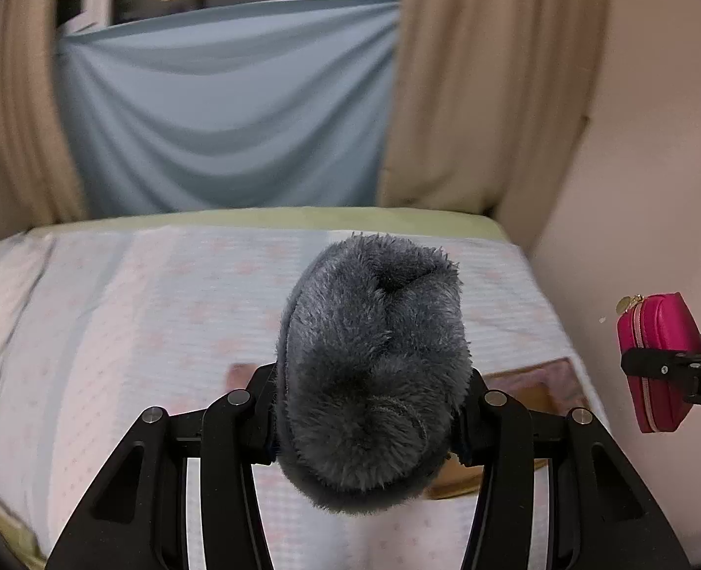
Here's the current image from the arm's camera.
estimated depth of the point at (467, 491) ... 15.6 inches
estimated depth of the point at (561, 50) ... 18.0 inches
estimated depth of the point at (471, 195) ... 31.8 inches
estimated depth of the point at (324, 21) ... 23.7 inches
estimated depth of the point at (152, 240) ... 31.7 inches
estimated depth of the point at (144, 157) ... 31.9 inches
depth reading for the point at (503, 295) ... 29.1 inches
